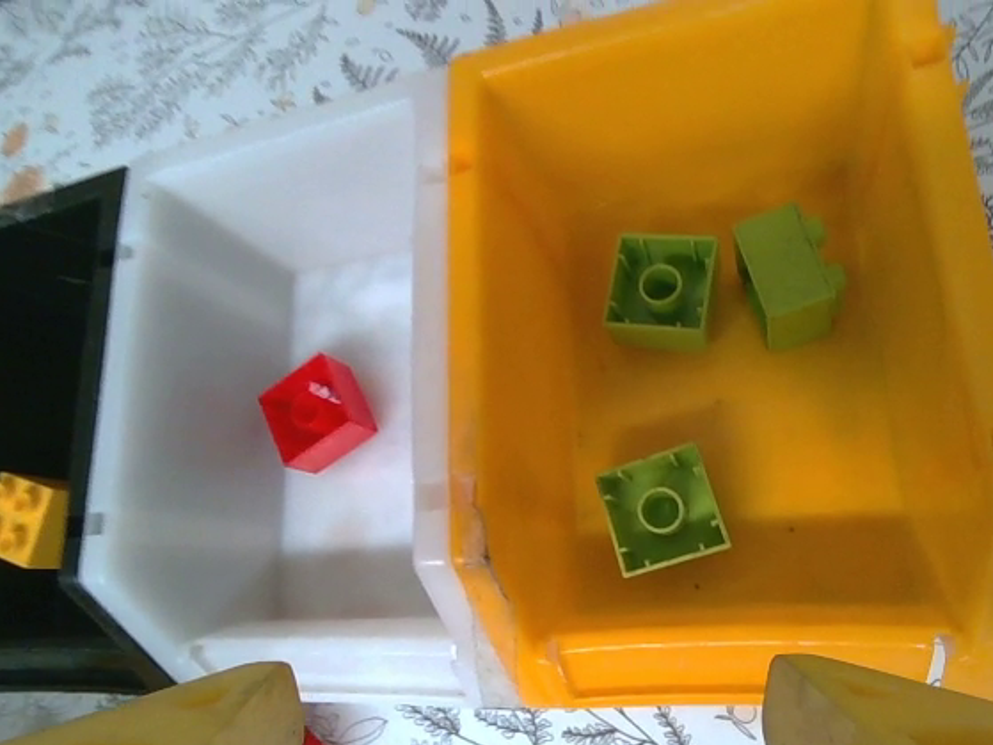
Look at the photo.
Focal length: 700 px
(1) gripper needs to line up with the white bin at (217, 196). which way should it move sideways, left or right?
Solution: left
(2) Horizontal position check: is the white bin at (217, 196) right or left of the orange-yellow plastic bin at (945, 356) in the image?
Solution: left
(3) Keeping the gripper still, would the black bin at (22, 320) need to go left to be in line with it? Reply YES or NO.
Solution: NO.
(4) To land on the black bin at (22, 320), should the white bin at (217, 196) move up or down on screen?
Solution: down
